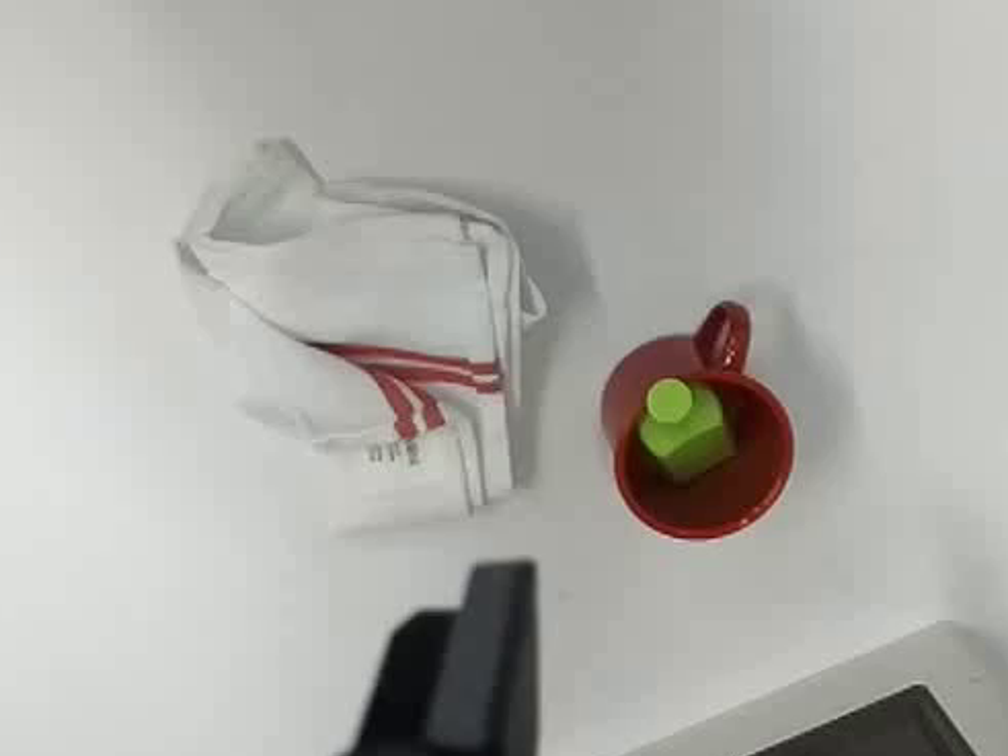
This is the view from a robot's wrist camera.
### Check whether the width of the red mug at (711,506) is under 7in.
Yep

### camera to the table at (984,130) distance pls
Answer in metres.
The depth is 0.765m.

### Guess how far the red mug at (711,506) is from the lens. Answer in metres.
It's about 0.826m away.

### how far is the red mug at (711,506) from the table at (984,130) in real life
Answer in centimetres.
Roughly 24.4cm in a straight line.

